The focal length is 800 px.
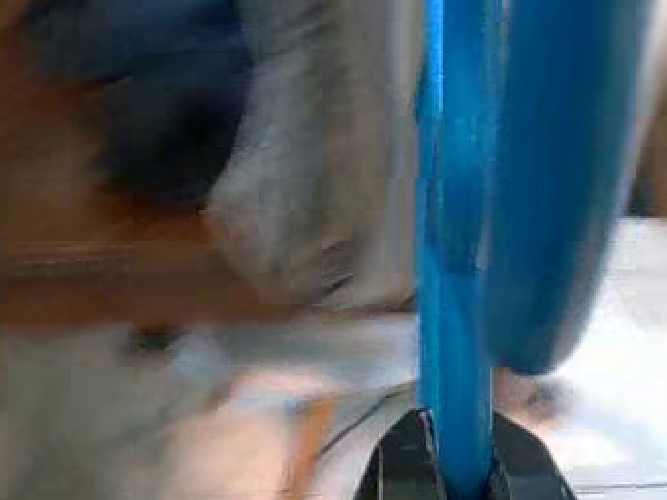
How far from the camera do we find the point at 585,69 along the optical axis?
60mm

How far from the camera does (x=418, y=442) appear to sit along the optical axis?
0.090m

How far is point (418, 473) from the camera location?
0.085 metres

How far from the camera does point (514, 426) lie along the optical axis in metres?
0.091

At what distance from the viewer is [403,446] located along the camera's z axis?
0.292 ft

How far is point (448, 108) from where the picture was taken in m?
0.077

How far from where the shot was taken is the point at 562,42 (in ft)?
0.195

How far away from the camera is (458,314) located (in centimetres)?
8.4
